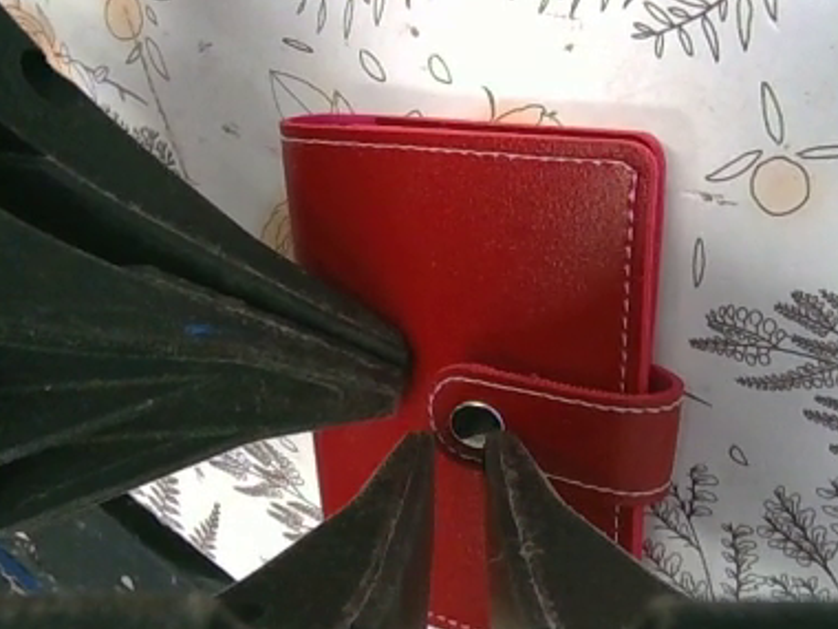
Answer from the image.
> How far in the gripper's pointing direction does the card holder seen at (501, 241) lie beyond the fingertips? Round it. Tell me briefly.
1 inch or so.
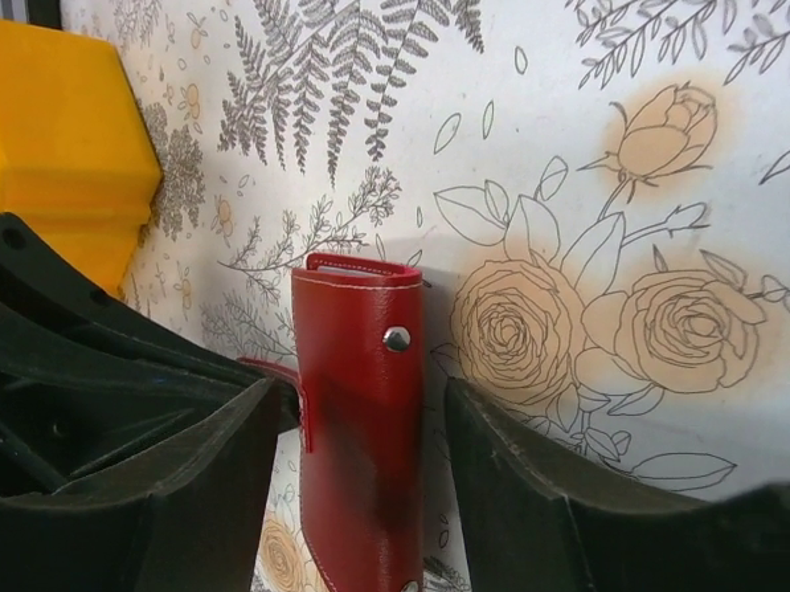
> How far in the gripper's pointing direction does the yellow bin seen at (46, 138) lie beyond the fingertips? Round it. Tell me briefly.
6 inches or so.
